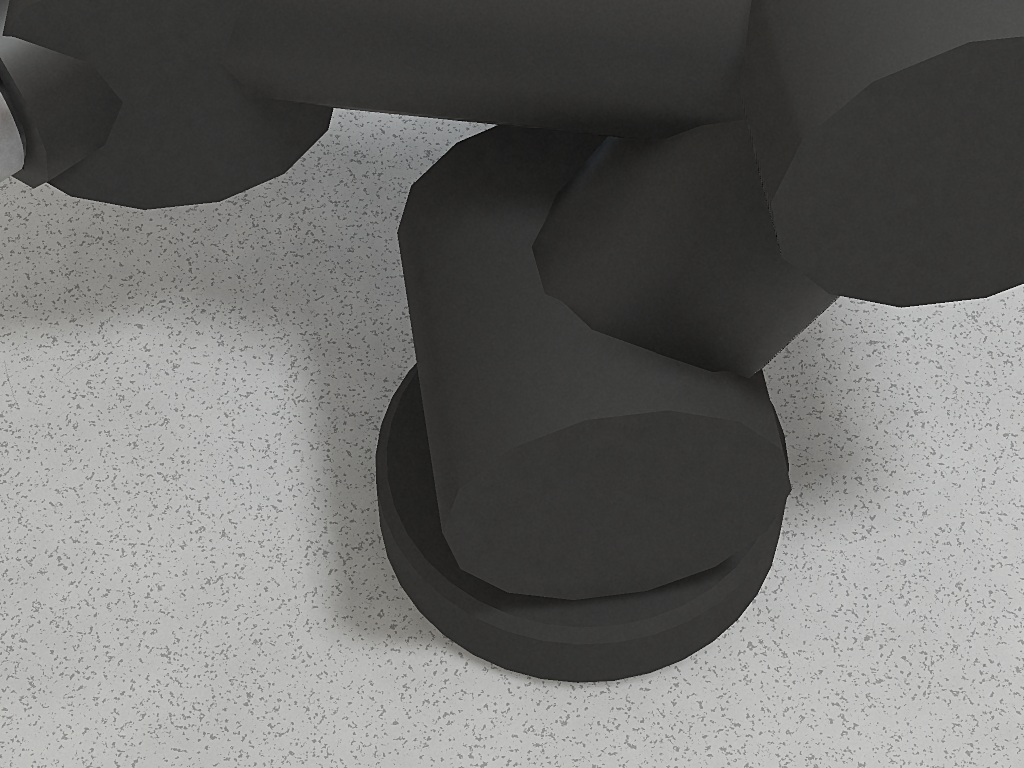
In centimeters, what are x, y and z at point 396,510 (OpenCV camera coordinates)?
(-3.8, 4.2, 74.1)

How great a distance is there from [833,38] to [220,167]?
22.8 cm

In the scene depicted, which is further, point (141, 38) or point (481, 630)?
point (481, 630)

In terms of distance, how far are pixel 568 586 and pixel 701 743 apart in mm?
73

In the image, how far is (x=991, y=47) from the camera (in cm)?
52.4

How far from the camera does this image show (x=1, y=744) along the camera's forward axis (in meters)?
0.73

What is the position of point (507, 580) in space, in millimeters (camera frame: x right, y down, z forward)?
(-1, 61, 700)

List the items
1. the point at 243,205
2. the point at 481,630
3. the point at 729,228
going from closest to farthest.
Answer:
the point at 729,228 → the point at 481,630 → the point at 243,205

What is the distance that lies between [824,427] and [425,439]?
14.8cm

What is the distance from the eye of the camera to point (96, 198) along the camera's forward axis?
700mm

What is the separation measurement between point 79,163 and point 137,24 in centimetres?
6.3

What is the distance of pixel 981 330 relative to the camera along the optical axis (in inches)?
32.51

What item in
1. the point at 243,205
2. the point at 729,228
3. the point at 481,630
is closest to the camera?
the point at 729,228

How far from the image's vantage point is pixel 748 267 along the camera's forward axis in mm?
616

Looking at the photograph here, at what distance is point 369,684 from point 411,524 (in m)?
0.06

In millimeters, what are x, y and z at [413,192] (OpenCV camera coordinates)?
(-31, -61, 713)

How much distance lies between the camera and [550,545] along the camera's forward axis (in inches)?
26.99

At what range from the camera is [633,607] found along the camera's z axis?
0.72 meters

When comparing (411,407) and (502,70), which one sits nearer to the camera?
(502,70)

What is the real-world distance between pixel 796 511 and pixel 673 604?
0.08m

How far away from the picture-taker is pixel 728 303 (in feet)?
2.06

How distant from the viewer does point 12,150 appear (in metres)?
0.66

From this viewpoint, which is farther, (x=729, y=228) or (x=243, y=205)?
(x=243, y=205)
